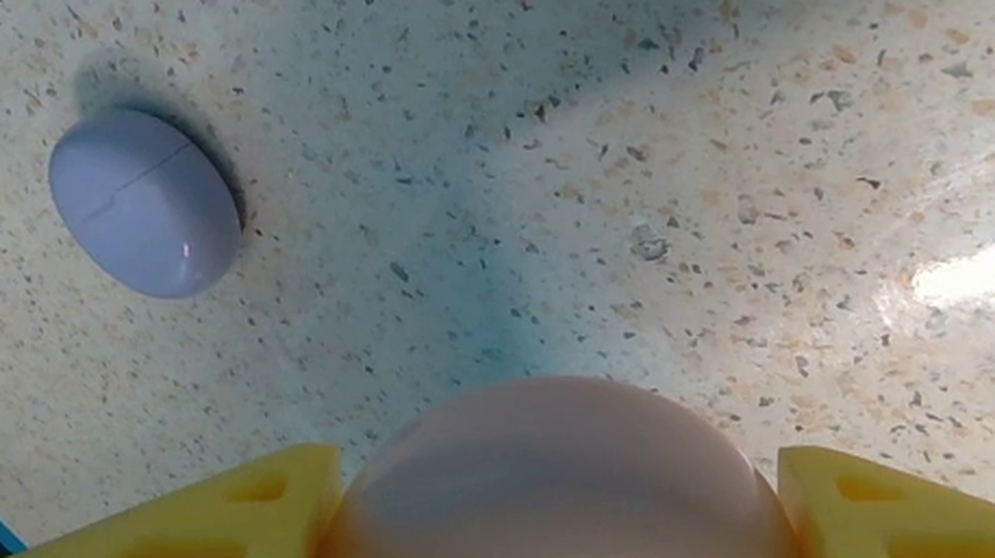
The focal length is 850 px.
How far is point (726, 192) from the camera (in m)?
0.147
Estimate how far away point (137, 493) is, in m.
0.341
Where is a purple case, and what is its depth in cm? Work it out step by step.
Position in the image: (144, 203)
Opposite edges: (78, 122), (214, 280)
Apparent span = sqrt((214 - 78)^2 + (280 - 122)^2) = 208 px
Actual span: about 4.7 cm
Depth = focal length * actual span / apparent span = 850 * 4.7 / 208 = 19.2 cm
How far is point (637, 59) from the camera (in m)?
0.141
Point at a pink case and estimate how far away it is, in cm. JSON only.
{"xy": [561, 539], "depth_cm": 7.0}
